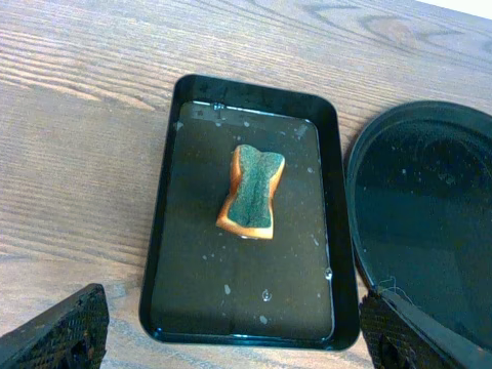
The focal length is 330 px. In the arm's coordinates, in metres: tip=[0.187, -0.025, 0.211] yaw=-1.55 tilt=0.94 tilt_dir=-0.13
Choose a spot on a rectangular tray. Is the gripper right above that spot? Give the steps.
Rectangular tray: pixel (202, 255)
Spot straight below the gripper: (180, 336)
Error right in the image ≈ 0.015 m
Error up in the image ≈ 0.071 m
Image right, in the arm's axes = (cos(yaw), sin(yaw)) = (cos(-1.55), sin(-1.55)) = (0.021, -1.000)
Image up, in the arm's axes = (-sin(yaw), cos(yaw)) = (1.000, 0.021)
Move = error right × image right + error up × image up = 0.015 × (0.021, -1.000) + 0.071 × (1.000, 0.021) = (0.071, -0.014) m
Goal = tip + move = (0.187, -0.025) + (0.071, -0.014) = (0.258, -0.039) m
Distance to move = √(0.071² + (-0.014)²) = 0.072 m
Lined up (within 0.02 m)? 0.072 ≥ 0.02, so no
